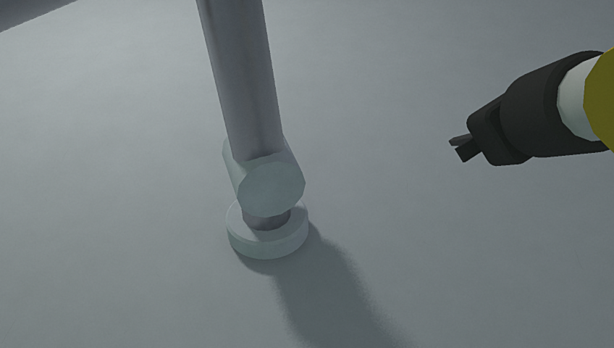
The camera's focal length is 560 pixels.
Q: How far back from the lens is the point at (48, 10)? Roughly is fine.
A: 535 millimetres
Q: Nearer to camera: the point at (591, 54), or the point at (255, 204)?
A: the point at (591, 54)
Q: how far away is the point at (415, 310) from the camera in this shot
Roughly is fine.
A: 726 millimetres
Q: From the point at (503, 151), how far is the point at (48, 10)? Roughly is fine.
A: 430 millimetres
